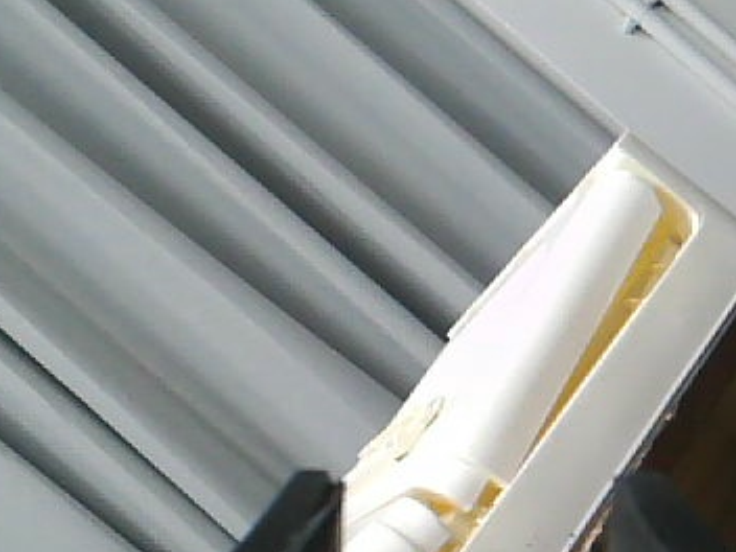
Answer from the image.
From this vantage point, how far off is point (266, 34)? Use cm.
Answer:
The depth is 111.2 centimeters.
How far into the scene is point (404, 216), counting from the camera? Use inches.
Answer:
Maybe 41.5 inches.
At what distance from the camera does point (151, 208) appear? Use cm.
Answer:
Somewhere near 96.1 centimeters.
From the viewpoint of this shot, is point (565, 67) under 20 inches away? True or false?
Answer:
False.
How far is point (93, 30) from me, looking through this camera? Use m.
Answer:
I'd estimate 1.057 meters.
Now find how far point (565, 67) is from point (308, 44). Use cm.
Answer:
29.2 centimeters or so.
